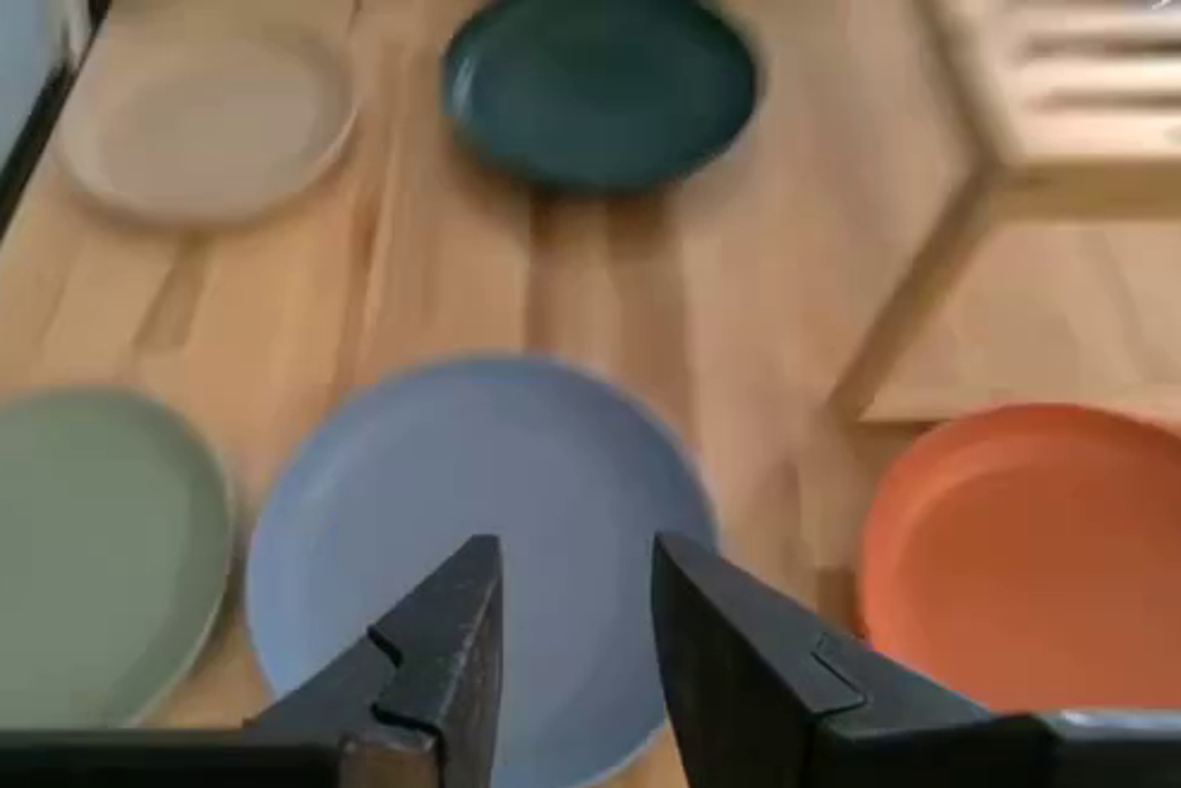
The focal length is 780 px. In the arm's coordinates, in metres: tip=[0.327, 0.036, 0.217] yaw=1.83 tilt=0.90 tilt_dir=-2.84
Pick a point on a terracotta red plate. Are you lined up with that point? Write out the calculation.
Terracotta red plate: pixel (1057, 578)
Spot straight below the gripper: (562, 770)
Error right in the picture ≈ 0.218 m
Error up in the picture ≈ 0.077 m
Picture right, in the arm's axes = (cos(yaw), sin(yaw)) = (cos(1.83), sin(1.83)) = (-0.256, 0.967)
Picture up, in the arm's axes = (-sin(yaw), cos(yaw)) = (-0.967, -0.256)
Move = error right × picture right + error up × picture up = 0.218 × (-0.256, 0.967) + 0.077 × (-0.967, -0.256) = (-0.130, 0.191) m
Target = tip + move = (0.327, 0.036) + (-0.130, 0.191) = (0.197, 0.227) m
Length of the move = √((-0.130)² + 0.191²) = 0.231 m
Lined up (within 0.02 m)? 0.231 ≥ 0.02, so no
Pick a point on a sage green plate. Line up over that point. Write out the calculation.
Sage green plate: pixel (25, 573)
Spot straight below the gripper: (562, 770)
Error right in the picture ≈ -0.247 m
Error up in the picture ≈ 0.085 m
Picture right, in the arm's axes = (cos(yaw), sin(yaw)) = (cos(1.83), sin(1.83)) = (-0.256, 0.967)
Picture up, in the arm's axes = (-sin(yaw), cos(yaw)) = (-0.967, -0.256)
Move = error right × picture right + error up × picture up = -0.247 × (-0.256, 0.967) + 0.085 × (-0.967, -0.256) = (-0.019, -0.261) m
Target = tip + move = (0.327, 0.036) + (-0.019, -0.261) = (0.308, -0.225) m
Length of the move = √((-0.019)² + (-0.261)²) = 0.262 m
Lined up before moving (within 0.02 m)? 0.262 ≥ 0.02, so no
